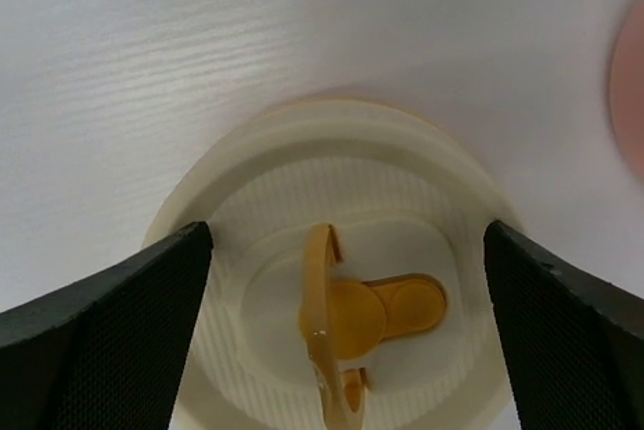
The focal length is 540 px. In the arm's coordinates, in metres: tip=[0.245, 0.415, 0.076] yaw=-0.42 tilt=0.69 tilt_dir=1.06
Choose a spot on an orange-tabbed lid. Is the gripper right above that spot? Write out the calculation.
Orange-tabbed lid: at (259, 210)
Spot straight below the gripper: (342, 232)
Offset right in the picture ≈ -0.022 m
Offset up in the picture ≈ 0.005 m
Picture right, in the arm's axes = (cos(yaw), sin(yaw)) = (cos(-0.42), sin(-0.42)) = (0.913, -0.408)
Picture up, in the arm's axes = (-sin(yaw), cos(yaw)) = (0.408, 0.913)
Move = offset right * picture right + offset up * picture up = -0.022 * (0.913, -0.408) + 0.005 * (0.408, 0.913) = (-0.018, 0.014) m
Target = tip + move = (0.245, 0.415) + (-0.018, 0.014) = (0.227, 0.429) m
Length of the move = sqrt((-0.018)^2 + 0.014^2) = 0.023 m
Lined up (within 0.02 m)? 0.023 >= 0.02, so no
